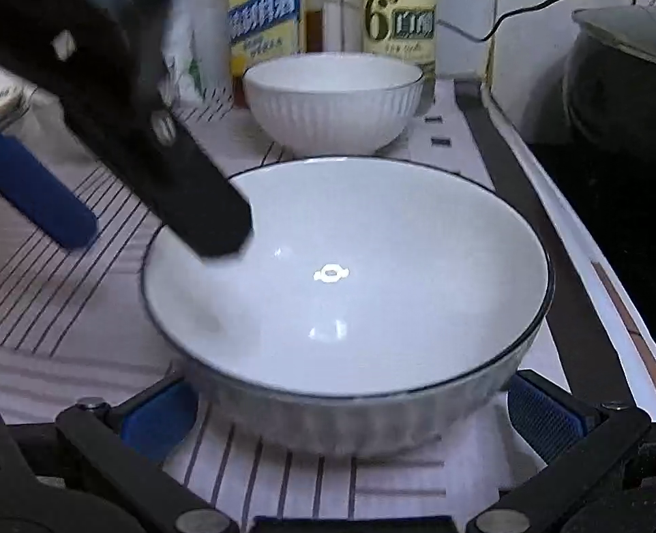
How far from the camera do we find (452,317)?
0.161 meters

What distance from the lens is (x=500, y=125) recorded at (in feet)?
1.341

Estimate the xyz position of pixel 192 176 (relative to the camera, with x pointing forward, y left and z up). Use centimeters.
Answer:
(12.0, 3.3, 2.2)

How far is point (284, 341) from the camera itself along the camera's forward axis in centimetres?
16.8

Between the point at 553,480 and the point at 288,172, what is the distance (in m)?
0.158

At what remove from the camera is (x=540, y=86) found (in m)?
0.485

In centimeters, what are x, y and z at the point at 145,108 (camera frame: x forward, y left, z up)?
(9.7, 3.8, 3.2)

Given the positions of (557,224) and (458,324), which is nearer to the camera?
(458,324)

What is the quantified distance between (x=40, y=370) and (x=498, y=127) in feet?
1.247

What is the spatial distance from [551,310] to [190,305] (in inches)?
6.32

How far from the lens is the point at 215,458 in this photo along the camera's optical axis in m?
0.164

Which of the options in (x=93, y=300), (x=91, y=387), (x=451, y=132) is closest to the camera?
(x=91, y=387)

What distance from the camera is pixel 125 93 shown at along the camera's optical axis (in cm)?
9.0

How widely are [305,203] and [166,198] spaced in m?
0.085

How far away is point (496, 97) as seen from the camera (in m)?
0.498

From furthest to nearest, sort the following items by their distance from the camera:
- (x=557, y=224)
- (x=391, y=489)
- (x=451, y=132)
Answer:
(x=451, y=132) > (x=557, y=224) > (x=391, y=489)

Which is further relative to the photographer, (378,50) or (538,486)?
(378,50)

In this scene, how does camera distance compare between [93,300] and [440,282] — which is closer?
[440,282]

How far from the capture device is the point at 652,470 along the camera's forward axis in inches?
3.07

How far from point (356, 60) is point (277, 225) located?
235 mm

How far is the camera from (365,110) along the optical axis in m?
0.291

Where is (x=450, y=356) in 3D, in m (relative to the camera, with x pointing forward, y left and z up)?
(0.151, -0.037, -0.028)

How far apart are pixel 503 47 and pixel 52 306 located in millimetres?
466
